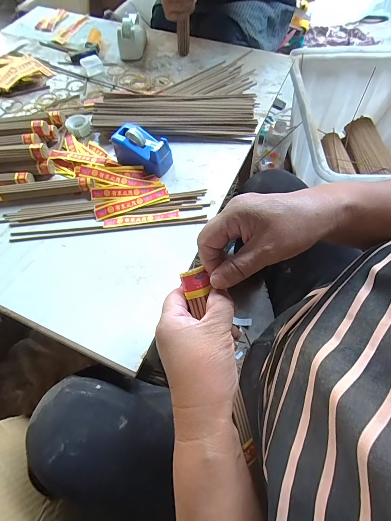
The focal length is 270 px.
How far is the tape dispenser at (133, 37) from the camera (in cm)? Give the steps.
Endpoints: (130, 13), (134, 61)
Actual size ~ 12.0 cm
Apparent size = sqrt((134 - 130)**2 + (61 - 13)**2) = 48 px
Depth = focal length * actual size / apparent size = 270 * 12.0 / 48 = 67.5 cm
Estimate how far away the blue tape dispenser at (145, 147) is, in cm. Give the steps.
Endpoints: (110, 139), (173, 161)
Actual size ~ 11.9 cm
Apparent size = sqrt((173 - 110)**2 + (161 - 139)**2) = 67 px
Depth = focal length * actual size / apparent size = 270 * 11.9 / 67 = 48.0 cm
